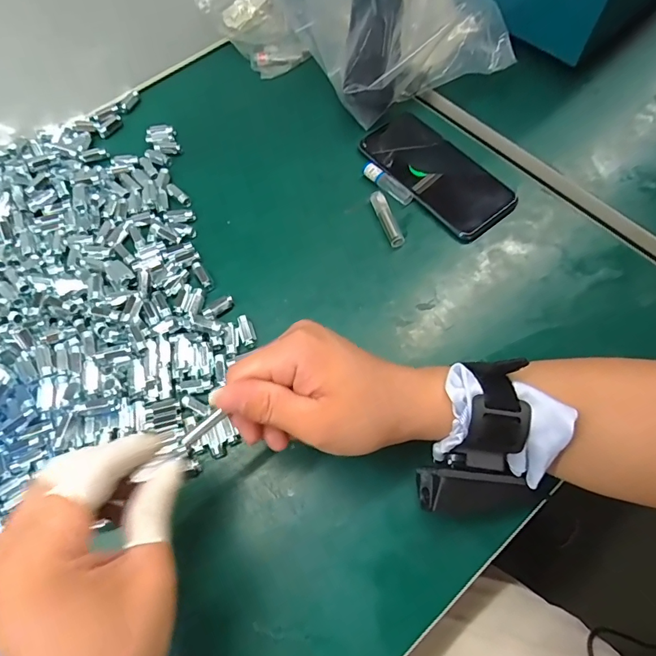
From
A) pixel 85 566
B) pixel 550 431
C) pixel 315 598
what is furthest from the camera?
pixel 315 598

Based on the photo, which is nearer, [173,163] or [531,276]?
[531,276]

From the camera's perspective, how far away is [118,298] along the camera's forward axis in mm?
373

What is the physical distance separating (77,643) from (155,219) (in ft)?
1.10

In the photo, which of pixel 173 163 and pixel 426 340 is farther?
pixel 173 163

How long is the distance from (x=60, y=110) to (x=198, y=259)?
0.25 metres

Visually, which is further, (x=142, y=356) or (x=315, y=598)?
(x=142, y=356)

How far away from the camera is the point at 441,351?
35.9 centimetres

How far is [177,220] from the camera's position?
41.7 centimetres

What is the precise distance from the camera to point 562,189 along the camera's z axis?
433 millimetres

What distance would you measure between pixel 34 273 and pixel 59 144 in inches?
6.26

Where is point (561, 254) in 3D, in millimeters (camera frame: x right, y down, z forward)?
(207, -65, 391)

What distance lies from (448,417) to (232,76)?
46.0 cm

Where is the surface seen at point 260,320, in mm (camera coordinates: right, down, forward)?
(-57, -6, 375)

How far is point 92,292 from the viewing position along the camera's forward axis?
378 mm

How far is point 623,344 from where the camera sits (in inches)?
14.17

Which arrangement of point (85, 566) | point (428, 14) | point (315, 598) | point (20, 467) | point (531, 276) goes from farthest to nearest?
point (428, 14)
point (531, 276)
point (20, 467)
point (315, 598)
point (85, 566)

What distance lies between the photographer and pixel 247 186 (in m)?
0.44

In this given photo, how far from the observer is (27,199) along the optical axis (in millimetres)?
422

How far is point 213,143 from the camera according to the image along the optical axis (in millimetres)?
461

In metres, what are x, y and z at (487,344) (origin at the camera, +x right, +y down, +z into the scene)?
(0.129, 0.013, 0.358)

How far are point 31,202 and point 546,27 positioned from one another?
0.56 meters

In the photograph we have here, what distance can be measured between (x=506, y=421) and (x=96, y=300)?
1.086 feet
